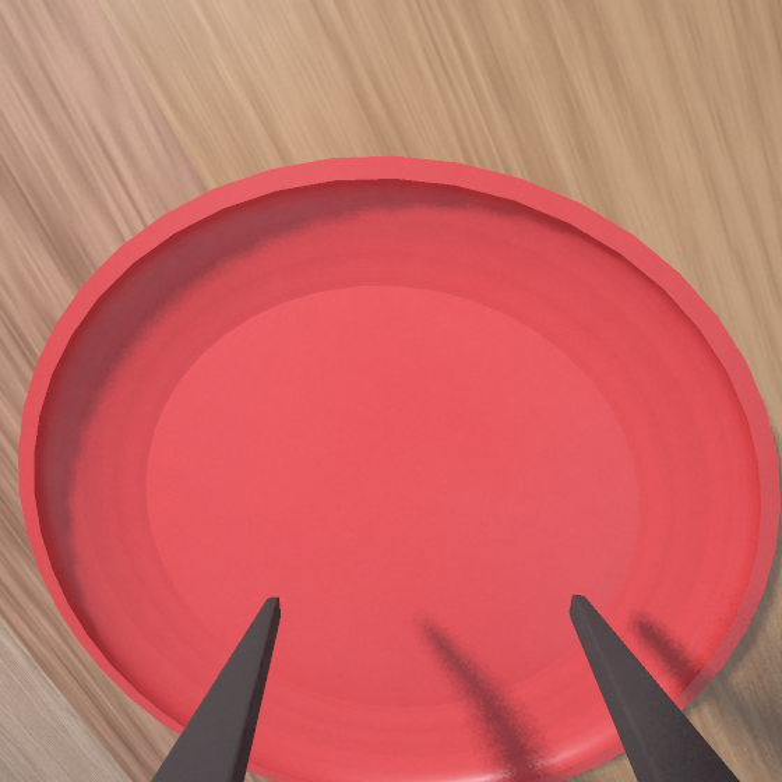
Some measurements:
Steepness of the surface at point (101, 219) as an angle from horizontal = 0 deg
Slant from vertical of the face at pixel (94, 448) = 68 deg
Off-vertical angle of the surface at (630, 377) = 72 deg
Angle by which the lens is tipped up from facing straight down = 21 deg
